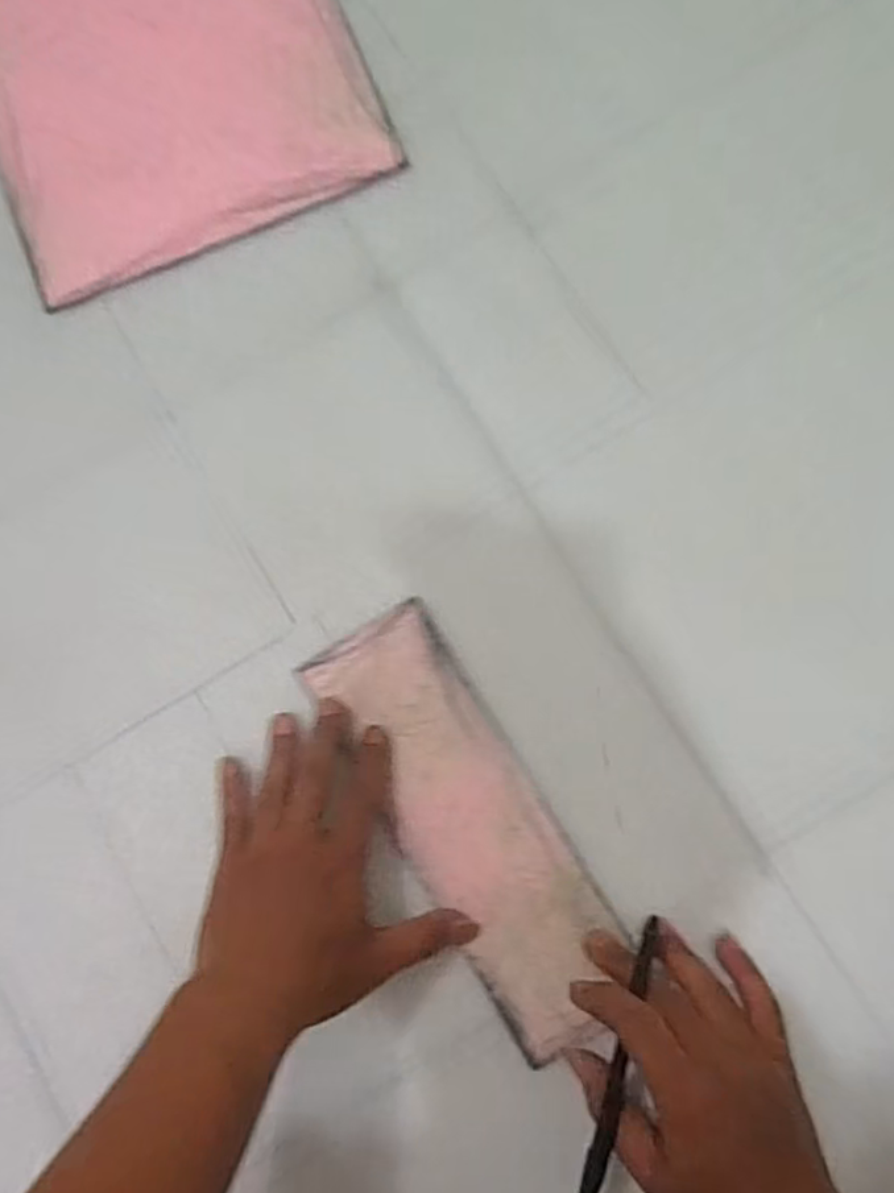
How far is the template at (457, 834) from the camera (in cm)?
46.4
